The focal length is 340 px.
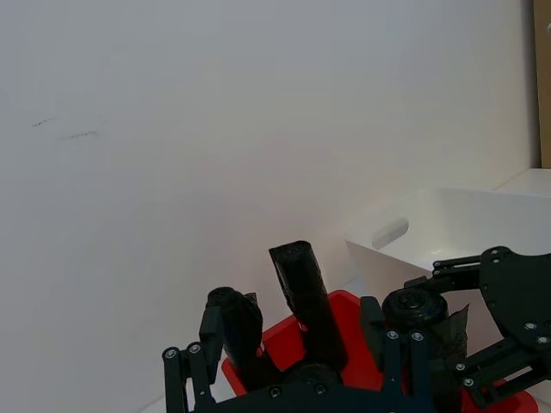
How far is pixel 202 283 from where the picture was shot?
0.462 m

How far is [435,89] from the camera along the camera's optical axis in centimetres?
61.6

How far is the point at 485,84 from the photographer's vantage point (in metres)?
0.678

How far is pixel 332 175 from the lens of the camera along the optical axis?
1.764 ft

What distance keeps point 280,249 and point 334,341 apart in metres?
0.124

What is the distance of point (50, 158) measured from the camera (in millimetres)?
367

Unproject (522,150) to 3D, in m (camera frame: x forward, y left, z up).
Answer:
(0.770, -0.562, 0.118)

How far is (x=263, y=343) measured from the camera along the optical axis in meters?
0.392

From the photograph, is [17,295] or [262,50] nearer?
[17,295]

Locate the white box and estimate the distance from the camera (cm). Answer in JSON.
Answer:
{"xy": [448, 223], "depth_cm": 54.6}

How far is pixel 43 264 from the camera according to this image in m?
0.376

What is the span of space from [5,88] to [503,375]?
0.474 metres

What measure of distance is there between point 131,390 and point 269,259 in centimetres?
24.7

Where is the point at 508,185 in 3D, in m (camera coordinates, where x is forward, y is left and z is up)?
(0.745, -0.512, 0.036)

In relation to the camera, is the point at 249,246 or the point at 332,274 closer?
the point at 249,246

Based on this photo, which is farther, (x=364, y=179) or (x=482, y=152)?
(x=482, y=152)

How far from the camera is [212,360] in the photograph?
0.507 ft

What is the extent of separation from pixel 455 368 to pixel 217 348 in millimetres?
126
